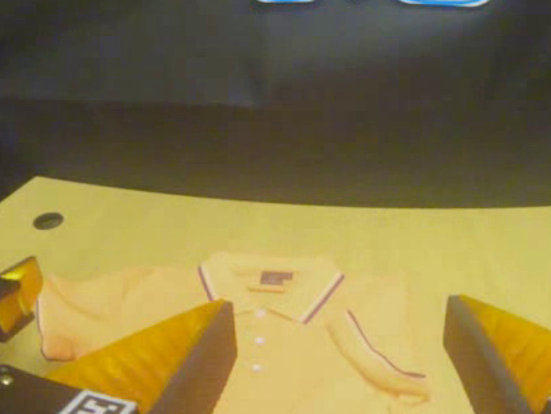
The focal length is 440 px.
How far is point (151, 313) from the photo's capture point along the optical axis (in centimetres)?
46.6

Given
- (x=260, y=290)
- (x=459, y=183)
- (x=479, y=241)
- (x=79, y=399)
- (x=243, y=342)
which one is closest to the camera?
(x=79, y=399)

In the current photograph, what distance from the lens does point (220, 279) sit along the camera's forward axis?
0.528 metres

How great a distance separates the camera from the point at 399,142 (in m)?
0.637

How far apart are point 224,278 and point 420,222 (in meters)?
0.314

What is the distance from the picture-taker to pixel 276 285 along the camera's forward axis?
520 millimetres

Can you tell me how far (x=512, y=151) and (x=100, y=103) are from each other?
71.2 cm

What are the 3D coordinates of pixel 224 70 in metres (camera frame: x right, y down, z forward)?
(-0.083, -0.235, 0.626)

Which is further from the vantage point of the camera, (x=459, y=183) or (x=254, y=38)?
(x=459, y=183)

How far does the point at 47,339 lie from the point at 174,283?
18.4cm

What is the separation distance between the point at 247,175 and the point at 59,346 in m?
0.433

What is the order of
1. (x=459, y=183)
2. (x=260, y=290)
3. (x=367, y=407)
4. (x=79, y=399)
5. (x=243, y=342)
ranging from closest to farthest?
1. (x=79, y=399)
2. (x=367, y=407)
3. (x=243, y=342)
4. (x=260, y=290)
5. (x=459, y=183)

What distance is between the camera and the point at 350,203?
2.323ft

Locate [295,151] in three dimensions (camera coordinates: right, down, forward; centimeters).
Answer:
(3.2, -9.9, 67.4)

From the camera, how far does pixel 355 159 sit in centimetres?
66.5

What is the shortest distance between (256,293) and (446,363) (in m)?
0.234

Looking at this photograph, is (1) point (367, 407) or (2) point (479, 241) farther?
(2) point (479, 241)

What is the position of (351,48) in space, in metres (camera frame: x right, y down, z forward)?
(0.108, -0.259, 0.574)

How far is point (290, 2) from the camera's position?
0.558 meters

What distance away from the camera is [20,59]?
679 millimetres

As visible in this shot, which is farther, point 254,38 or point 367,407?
point 254,38

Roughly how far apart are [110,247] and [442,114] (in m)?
0.550

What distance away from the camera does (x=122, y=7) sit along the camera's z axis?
23.89 inches
